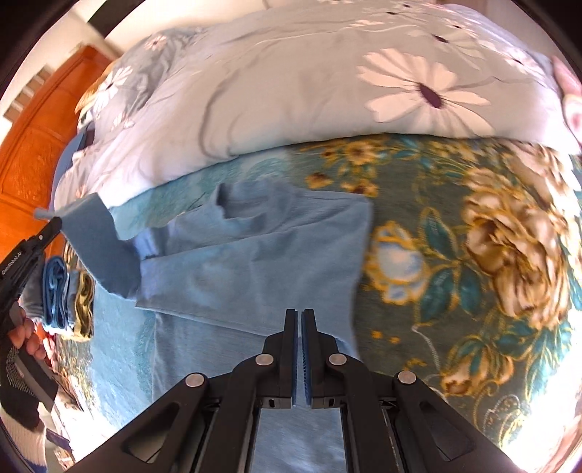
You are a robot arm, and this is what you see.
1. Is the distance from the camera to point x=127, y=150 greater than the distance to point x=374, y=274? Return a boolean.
True
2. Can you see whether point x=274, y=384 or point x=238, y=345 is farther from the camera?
Point x=238, y=345 sits farther back.
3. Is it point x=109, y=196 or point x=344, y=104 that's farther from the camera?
Point x=109, y=196, it's more distant.
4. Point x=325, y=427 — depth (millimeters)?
The camera is 188 millimetres from point x=325, y=427.
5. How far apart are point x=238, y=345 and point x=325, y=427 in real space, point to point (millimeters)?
About 140 millimetres apart.
